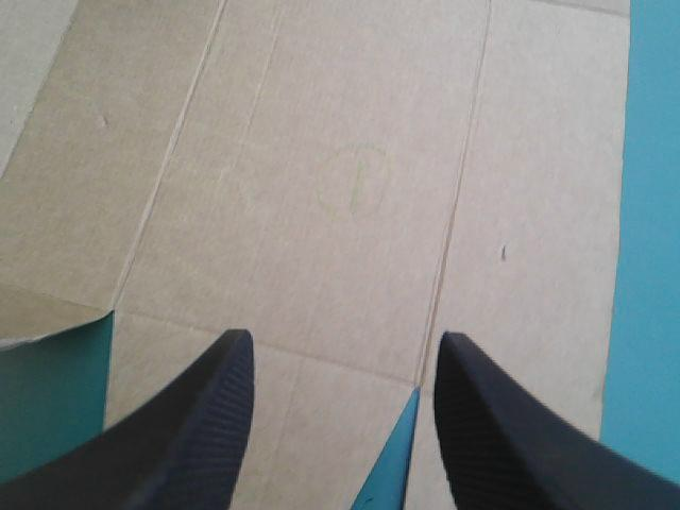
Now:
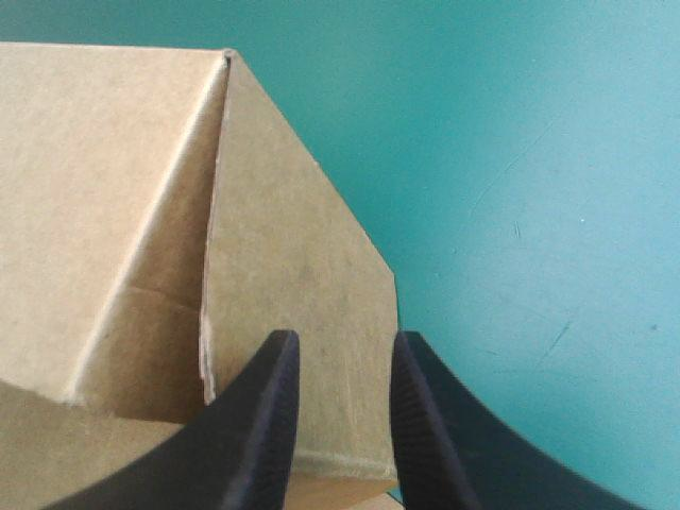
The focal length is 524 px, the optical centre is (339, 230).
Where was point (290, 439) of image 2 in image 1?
on the gripper
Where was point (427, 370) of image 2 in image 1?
on the gripper
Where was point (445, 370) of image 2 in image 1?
on the gripper
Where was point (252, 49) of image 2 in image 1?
out of view
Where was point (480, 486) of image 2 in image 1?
on the gripper
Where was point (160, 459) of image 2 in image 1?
on the gripper
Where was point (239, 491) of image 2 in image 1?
on the gripper
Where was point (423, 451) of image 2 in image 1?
on the gripper
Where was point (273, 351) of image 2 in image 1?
on the gripper
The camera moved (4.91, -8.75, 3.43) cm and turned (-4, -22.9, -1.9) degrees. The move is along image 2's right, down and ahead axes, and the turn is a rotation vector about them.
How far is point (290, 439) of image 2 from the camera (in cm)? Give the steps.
Same point in image 1: it moves with the camera, so can't triangulate
Depth by eye ≈ 10.7 cm
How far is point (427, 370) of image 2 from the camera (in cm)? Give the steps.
Same point in image 1: it moves with the camera, so can't triangulate
Depth by eye ≈ 9.9 cm
